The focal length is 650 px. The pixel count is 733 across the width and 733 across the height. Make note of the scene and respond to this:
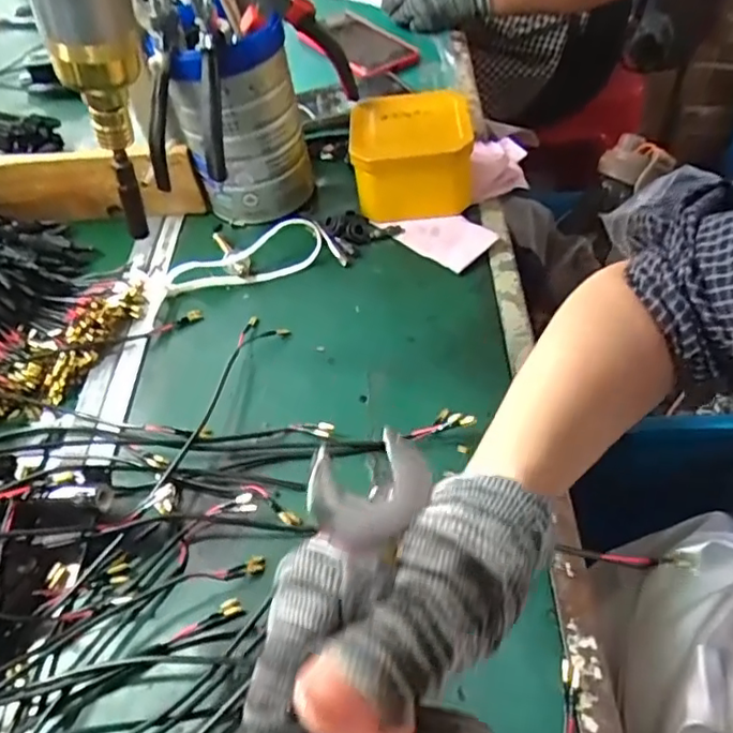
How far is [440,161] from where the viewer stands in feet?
1.698

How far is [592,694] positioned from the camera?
0.319 meters

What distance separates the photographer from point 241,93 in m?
0.490

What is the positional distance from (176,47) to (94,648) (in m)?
0.402

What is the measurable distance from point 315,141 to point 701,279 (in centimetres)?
44.6

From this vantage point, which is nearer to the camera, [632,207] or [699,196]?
[699,196]

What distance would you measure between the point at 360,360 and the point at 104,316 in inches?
7.91

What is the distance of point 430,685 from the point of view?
0.154 meters

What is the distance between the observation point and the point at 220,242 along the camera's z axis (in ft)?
1.838

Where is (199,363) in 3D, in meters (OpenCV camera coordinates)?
(-0.124, -0.002, 0.483)

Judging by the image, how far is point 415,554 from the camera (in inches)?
6.82

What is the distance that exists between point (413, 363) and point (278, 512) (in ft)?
0.482

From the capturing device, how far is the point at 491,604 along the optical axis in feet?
0.561

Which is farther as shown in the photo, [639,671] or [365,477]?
[639,671]

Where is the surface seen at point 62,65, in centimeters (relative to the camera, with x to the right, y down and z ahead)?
(-13.7, -13.6, 29.3)

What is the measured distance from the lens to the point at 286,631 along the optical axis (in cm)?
16.4

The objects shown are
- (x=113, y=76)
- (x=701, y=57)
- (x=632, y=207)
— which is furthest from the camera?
(x=701, y=57)

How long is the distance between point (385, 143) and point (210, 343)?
231mm

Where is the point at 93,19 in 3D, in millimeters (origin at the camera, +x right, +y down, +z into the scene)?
(-120, -153, 285)

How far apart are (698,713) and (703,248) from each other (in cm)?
23.0

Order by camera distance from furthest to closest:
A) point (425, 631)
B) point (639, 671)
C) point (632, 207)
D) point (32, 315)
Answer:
point (632, 207), point (32, 315), point (639, 671), point (425, 631)

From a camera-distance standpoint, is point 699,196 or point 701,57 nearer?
point 699,196

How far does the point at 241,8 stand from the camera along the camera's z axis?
52.5cm
